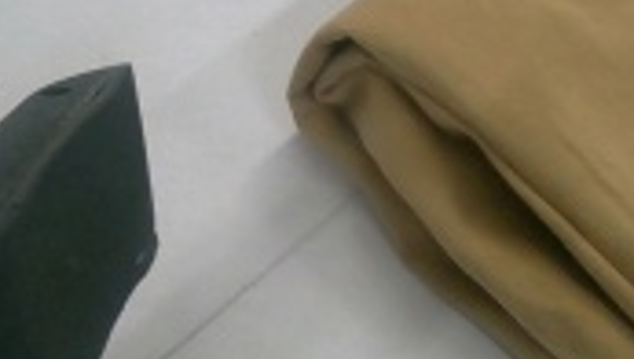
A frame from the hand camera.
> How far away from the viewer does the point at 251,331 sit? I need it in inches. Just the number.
5.3
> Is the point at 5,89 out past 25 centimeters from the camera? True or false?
False.
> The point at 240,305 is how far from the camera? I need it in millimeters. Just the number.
137
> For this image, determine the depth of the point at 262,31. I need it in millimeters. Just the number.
166
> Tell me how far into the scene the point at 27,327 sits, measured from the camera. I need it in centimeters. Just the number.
8.1
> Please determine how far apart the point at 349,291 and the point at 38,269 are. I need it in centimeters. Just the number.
7.0
